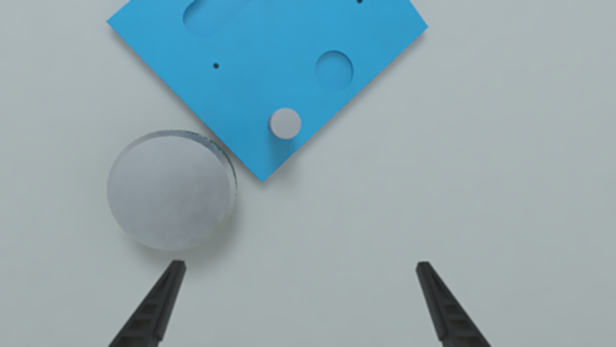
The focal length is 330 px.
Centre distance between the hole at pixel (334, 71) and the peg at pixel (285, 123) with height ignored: 61 mm
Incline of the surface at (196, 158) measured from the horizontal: 0 deg
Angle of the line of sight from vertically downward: 13 deg
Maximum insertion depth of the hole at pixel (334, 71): 4 mm
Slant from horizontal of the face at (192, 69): 0 deg
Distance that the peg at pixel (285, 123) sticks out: 34 mm
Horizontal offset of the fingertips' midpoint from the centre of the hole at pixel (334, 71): 116 mm
